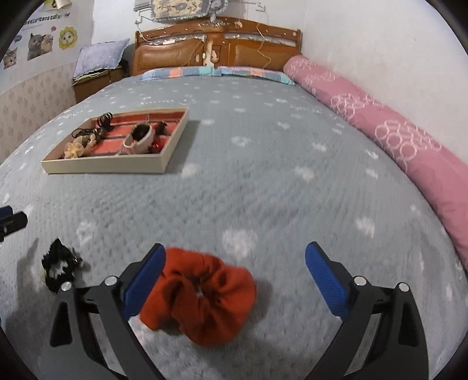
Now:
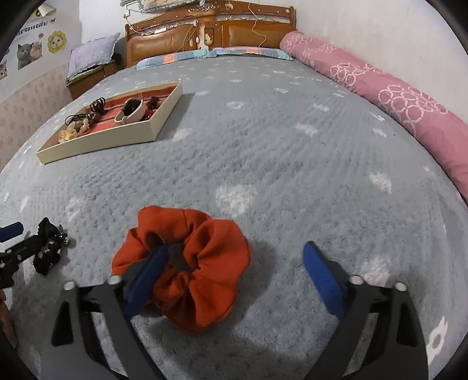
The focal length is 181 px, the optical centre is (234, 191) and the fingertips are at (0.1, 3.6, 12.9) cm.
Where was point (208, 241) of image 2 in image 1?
[226, 283]
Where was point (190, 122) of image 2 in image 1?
[197, 157]
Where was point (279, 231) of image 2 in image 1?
[274, 273]
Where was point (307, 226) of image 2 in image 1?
[297, 268]
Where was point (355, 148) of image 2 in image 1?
[346, 193]
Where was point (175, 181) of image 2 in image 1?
[186, 221]
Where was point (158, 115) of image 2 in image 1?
[168, 149]
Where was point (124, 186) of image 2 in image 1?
[137, 219]
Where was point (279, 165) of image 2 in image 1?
[277, 212]
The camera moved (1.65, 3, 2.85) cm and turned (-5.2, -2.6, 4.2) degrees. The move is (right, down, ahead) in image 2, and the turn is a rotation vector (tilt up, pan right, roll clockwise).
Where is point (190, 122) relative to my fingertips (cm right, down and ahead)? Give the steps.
Match in image 1: (197, 157)
Lens distortion: too large to triangulate
Estimated depth ≈ 27.4 cm
Right of the camera ≈ -7.3 cm
Down from the camera ≈ -11.4 cm
Offset = (right, down, depth) - fingertips = (-7.3, -11.4, 27.4) - (0.1, 3.6, 12.9) = (-7.4, -15.0, 14.5) cm
Between the fingers? no
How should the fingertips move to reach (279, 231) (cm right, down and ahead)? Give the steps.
Match in image 1: (274, 273)
Lens distortion: too large to triangulate
Estimated depth ≈ 13.7 cm
Right of the camera = (x - centre x) · depth / focal length = (279 - 234) · 13.7 / 181 = 3.4 cm
Down from the camera = (y - centre y) · depth / focal length = (231 - 191) · 13.7 / 181 = 3.0 cm
Offset = (right, down, depth) - fingertips = (3.4, 3.0, 13.7) - (0.1, 3.6, 12.9) = (3.3, -0.6, 0.8) cm
Between the fingers? maybe
